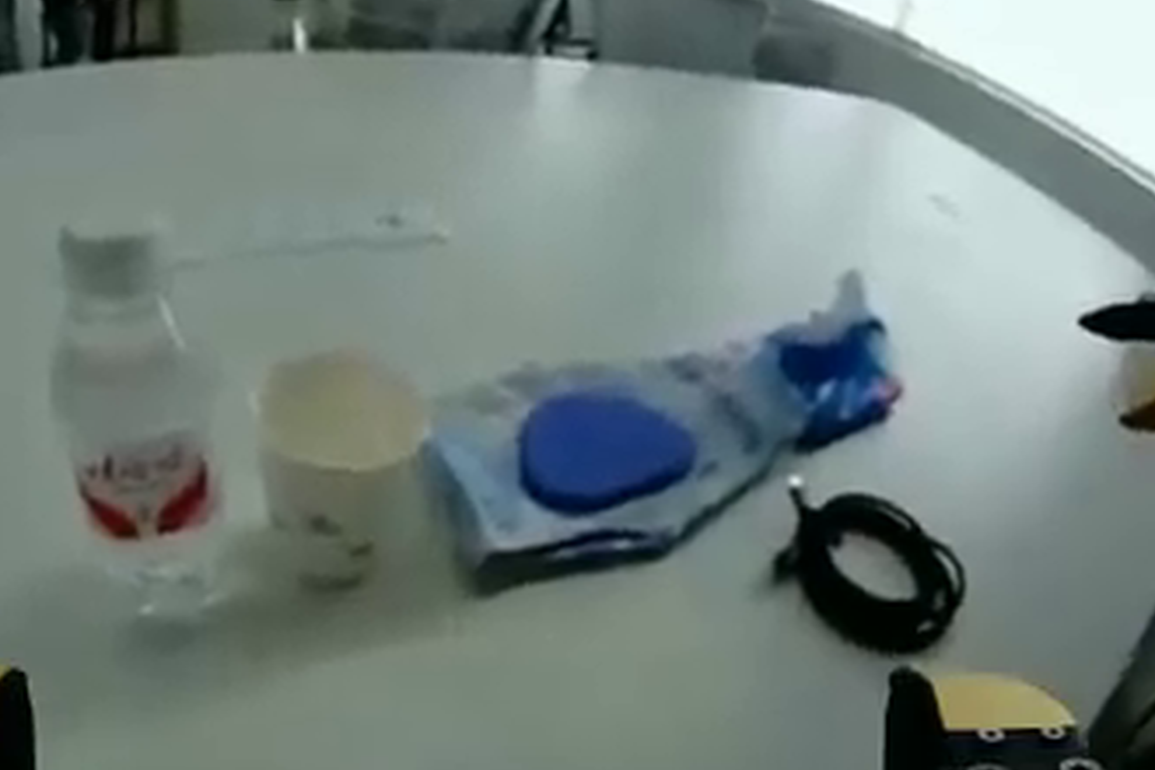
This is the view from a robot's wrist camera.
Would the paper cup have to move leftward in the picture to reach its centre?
no

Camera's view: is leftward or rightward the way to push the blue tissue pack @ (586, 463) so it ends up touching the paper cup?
leftward

